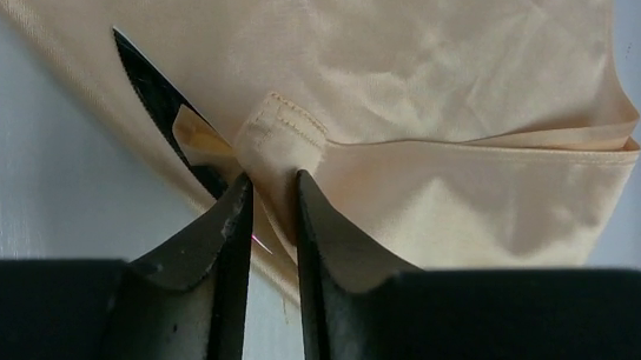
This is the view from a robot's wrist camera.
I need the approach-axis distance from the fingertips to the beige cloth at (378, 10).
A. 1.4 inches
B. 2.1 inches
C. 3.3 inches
C. 3.3 inches

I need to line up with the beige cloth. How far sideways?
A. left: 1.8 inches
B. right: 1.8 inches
B. right: 1.8 inches

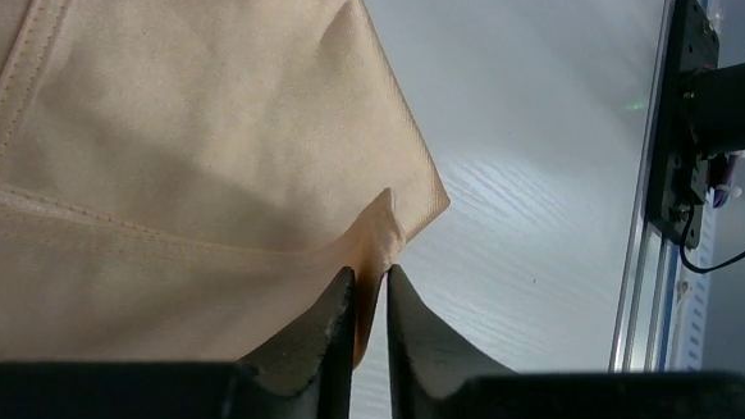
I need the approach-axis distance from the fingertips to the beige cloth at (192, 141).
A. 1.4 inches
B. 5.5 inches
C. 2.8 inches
A. 1.4 inches

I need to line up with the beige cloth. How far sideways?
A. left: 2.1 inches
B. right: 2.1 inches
A. left: 2.1 inches

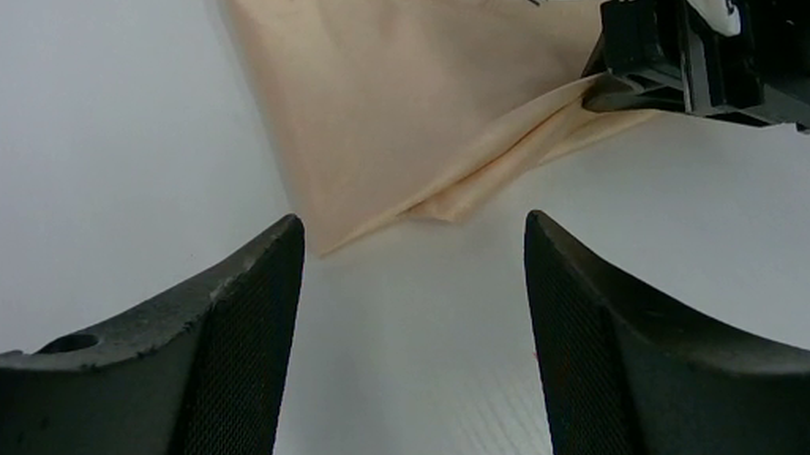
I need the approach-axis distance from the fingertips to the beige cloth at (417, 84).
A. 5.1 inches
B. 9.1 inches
A. 5.1 inches

